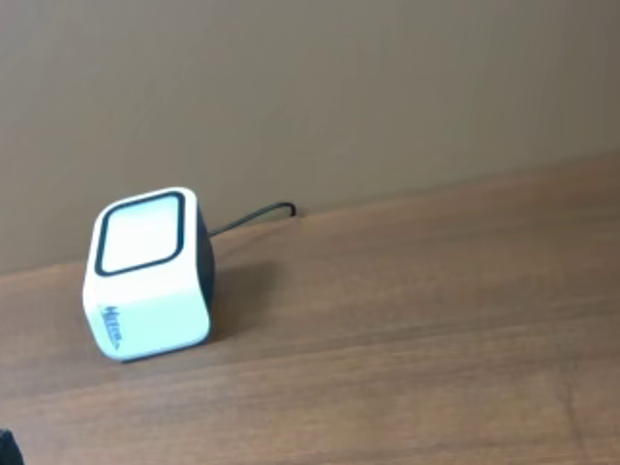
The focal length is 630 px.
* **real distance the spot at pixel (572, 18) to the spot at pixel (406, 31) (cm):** 14
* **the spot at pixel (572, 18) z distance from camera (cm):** 53
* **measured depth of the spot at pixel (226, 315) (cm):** 50
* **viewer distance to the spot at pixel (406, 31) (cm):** 55
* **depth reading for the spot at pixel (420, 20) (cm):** 55
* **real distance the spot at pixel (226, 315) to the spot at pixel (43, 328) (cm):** 18
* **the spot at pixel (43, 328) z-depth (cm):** 56
